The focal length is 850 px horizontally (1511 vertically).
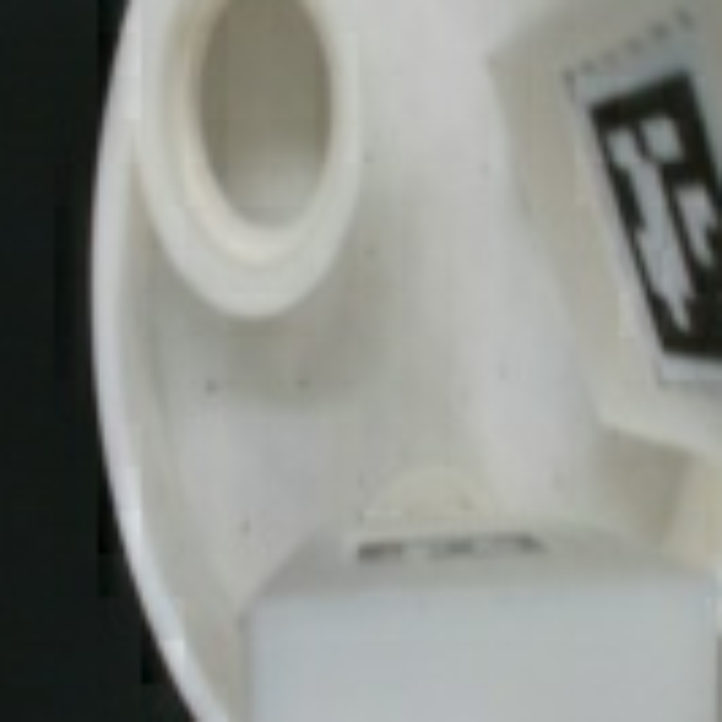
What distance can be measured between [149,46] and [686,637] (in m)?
0.09

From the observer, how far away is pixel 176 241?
0.450 ft

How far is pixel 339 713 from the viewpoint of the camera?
7.2 centimetres

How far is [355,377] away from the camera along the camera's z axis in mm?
151

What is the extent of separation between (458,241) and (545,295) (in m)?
0.02

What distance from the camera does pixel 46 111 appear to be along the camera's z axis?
0.499ft

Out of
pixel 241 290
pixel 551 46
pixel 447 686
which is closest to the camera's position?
pixel 447 686

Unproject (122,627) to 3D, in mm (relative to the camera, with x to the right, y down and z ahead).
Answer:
(-44, 28, 162)

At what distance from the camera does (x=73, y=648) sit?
0.531ft

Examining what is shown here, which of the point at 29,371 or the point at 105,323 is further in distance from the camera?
the point at 29,371

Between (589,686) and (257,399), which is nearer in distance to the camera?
(589,686)

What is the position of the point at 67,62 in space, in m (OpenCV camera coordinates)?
(-0.050, -0.029, 0.151)

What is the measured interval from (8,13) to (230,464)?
0.186 feet

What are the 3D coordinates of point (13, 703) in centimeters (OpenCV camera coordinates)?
(-6.4, 3.6, 16.2)

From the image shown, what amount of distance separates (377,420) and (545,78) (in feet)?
0.16

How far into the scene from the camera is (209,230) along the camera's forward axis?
0.14 m

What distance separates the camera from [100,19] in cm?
15.1

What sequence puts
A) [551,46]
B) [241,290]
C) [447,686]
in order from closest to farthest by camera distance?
[447,686] → [551,46] → [241,290]

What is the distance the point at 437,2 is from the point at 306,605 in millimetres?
87

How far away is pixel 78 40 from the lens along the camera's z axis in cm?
15.1

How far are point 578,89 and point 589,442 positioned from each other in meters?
0.05

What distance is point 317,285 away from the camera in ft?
0.48
